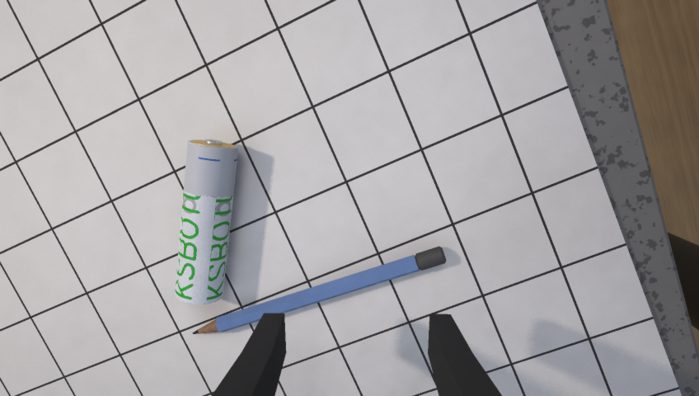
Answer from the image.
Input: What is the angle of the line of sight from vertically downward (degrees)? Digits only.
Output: 12
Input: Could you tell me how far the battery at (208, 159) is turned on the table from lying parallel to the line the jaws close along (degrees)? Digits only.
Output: 81
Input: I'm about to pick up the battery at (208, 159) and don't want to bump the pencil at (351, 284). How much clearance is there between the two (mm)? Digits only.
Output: 11
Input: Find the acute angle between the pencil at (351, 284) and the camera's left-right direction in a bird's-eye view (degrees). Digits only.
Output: 20
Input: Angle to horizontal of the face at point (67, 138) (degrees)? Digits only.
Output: 0
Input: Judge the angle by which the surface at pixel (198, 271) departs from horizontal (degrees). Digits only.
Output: 15
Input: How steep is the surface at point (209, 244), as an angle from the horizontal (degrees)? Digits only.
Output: 36
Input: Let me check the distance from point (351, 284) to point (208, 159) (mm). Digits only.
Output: 81
